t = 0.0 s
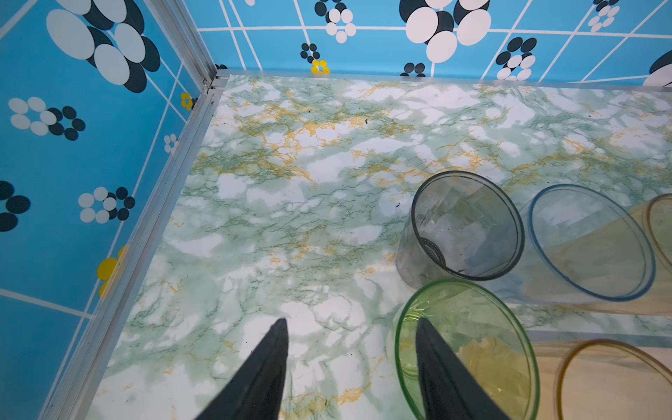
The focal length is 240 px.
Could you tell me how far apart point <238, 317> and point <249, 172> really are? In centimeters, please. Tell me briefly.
approx 19.6cm
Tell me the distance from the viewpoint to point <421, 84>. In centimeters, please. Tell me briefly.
Roughly 46.0cm.
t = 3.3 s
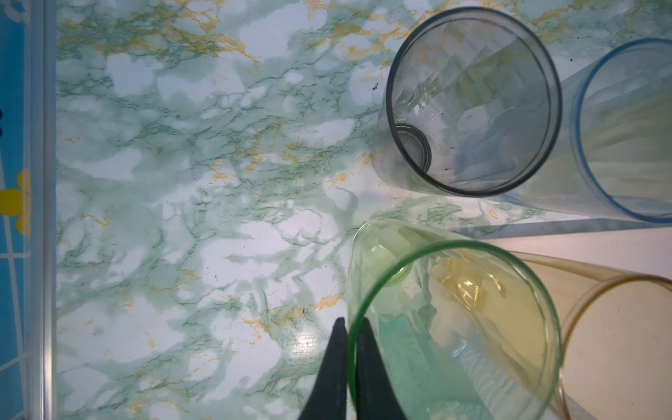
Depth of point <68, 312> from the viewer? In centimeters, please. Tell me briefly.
The depth is 23.8cm.
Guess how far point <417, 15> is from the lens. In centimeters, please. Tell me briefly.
That's 25.7cm.
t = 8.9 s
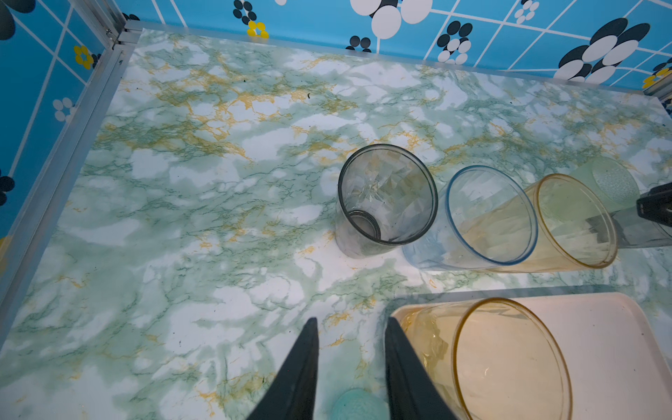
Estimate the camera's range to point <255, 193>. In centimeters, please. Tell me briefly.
32.2cm from the camera.
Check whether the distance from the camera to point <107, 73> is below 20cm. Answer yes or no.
No.
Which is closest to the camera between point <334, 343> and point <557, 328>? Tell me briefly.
Point <334, 343> is closest.
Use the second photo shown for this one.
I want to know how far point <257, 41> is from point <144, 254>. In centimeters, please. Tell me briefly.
approx 23.9cm
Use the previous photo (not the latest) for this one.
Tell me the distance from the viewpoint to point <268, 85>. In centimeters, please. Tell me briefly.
24.9cm from the camera.
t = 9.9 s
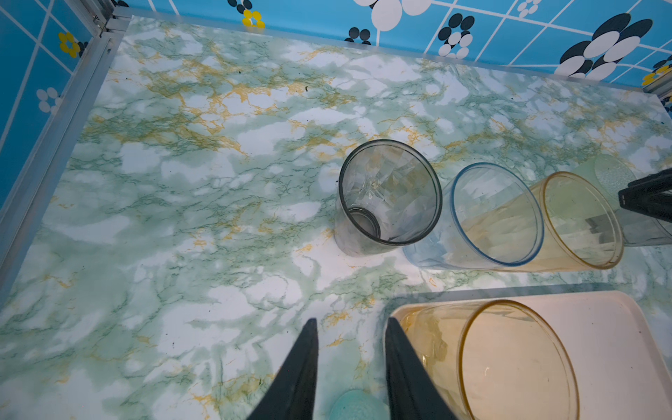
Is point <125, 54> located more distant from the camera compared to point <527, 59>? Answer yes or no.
No.
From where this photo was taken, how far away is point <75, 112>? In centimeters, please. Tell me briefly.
31.6cm.
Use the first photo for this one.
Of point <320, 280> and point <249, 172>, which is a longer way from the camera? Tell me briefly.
The more distant is point <249, 172>.
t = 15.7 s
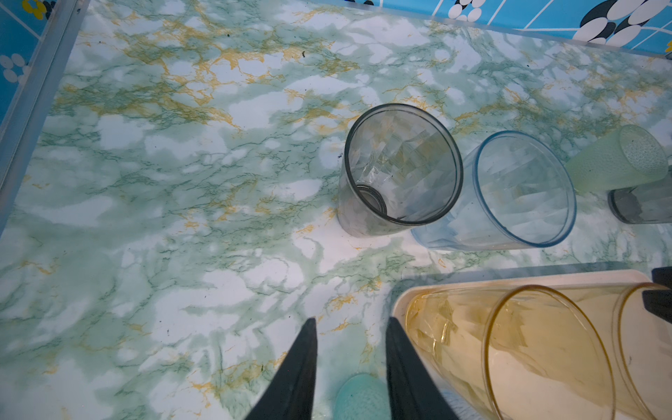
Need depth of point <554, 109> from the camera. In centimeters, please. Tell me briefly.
41.2cm.
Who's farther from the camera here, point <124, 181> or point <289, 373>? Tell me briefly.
I'd go with point <124, 181>.
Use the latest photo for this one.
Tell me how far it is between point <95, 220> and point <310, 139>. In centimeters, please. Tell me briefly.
Looks like 24.2cm.
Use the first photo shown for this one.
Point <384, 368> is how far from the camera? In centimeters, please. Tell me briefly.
26.1cm from the camera.
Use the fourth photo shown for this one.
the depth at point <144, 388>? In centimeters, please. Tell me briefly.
I'd estimate 22.8cm.
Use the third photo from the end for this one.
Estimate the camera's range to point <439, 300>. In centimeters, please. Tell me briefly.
It's 31.0cm away.
